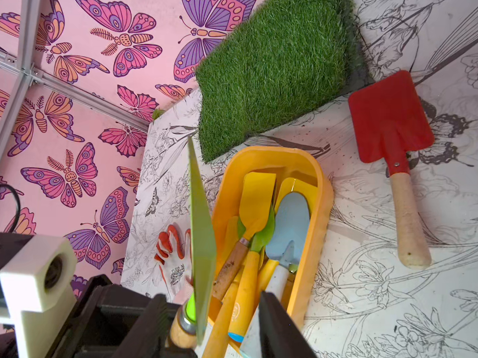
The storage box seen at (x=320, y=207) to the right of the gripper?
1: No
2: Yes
2
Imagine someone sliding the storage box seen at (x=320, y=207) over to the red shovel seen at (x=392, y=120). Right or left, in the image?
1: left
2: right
2
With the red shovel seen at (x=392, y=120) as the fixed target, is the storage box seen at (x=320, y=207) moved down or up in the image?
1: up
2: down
1
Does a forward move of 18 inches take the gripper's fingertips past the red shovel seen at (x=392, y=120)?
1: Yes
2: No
1
